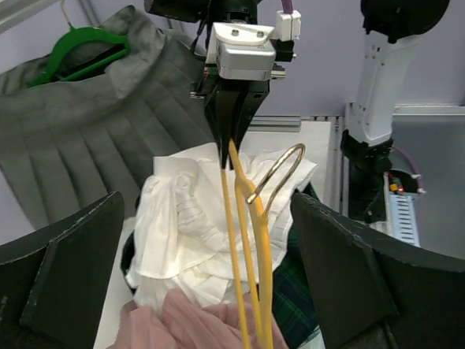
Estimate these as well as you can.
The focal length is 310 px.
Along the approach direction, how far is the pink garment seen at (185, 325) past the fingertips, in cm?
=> 1.3 cm.
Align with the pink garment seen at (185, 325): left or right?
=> Going by the photo, left.
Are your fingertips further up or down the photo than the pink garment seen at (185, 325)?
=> In the photo, the fingertips appear further up.
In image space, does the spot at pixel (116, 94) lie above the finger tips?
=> Yes.
